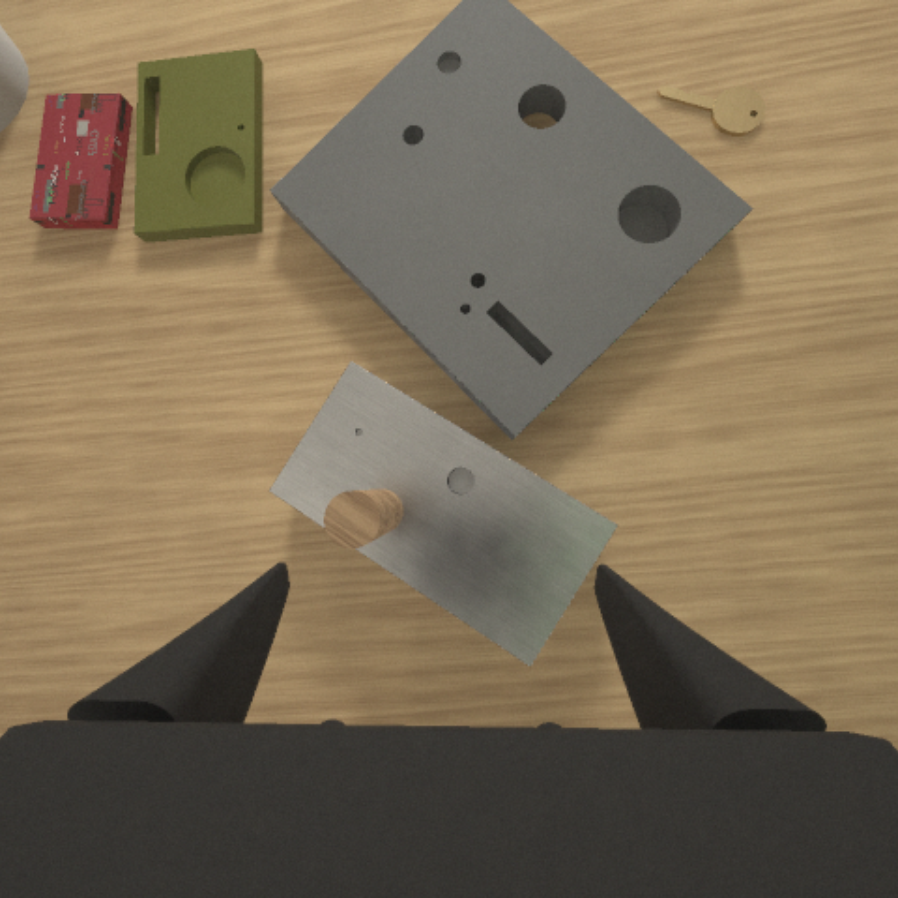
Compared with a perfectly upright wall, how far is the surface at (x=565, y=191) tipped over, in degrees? 90 deg
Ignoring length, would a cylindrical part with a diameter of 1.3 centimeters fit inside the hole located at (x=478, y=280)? no
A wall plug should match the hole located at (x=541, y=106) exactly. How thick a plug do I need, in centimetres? 2.6 centimeters
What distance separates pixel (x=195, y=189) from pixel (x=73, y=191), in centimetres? 7.6 centimeters
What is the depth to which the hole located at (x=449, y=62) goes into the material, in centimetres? 0.5 centimeters
